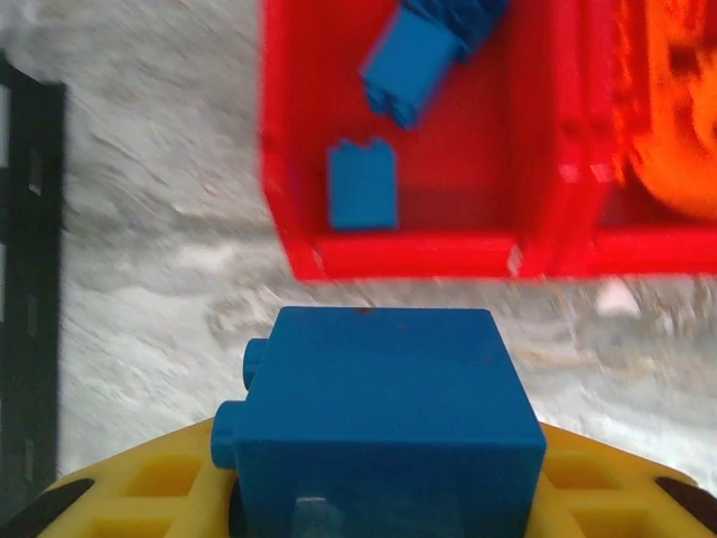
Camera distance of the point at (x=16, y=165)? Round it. 23 centimeters
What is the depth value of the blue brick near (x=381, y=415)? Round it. 6 centimeters
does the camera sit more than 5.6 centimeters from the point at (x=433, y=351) yes
